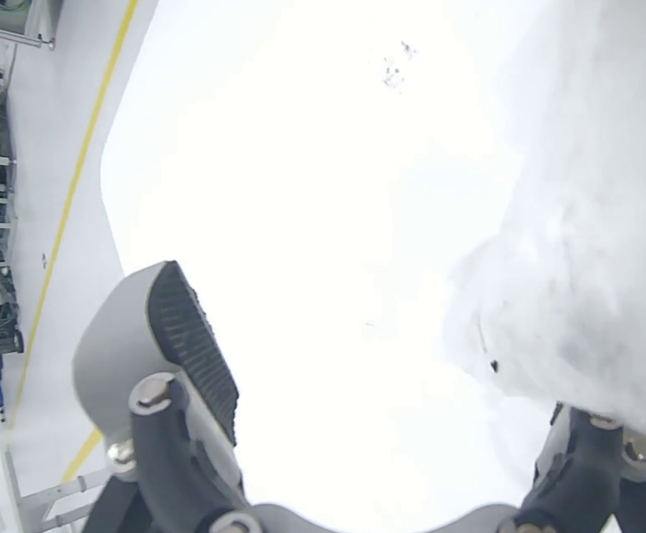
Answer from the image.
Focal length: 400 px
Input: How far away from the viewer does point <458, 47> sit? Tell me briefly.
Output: Depth: 18.2 cm.
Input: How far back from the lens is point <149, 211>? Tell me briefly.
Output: I'd estimate 44.7 cm.
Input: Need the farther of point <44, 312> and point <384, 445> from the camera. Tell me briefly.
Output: Probably point <44, 312>.
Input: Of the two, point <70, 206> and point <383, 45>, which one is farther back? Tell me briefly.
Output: Point <70, 206> sits farther back.
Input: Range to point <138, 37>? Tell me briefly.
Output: 198.2 cm, roughly.
